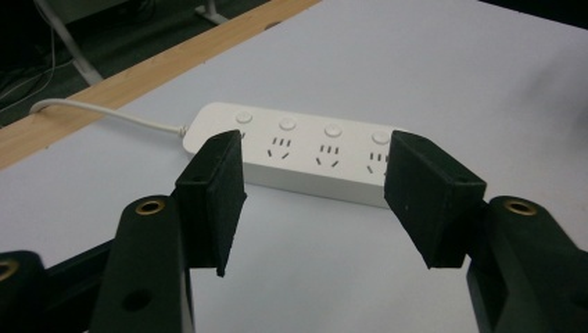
| point (354, 161) distance to camera | 252 mm |
| point (465, 61) distance to camera | 386 mm |
| point (452, 221) distance to camera | 80 mm |
| point (462, 120) distance to camera | 322 mm |
| point (551, 186) distance to camera | 268 mm |
| point (57, 125) distance to camera | 358 mm |
| camera depth of point (20, 92) | 1445 mm |
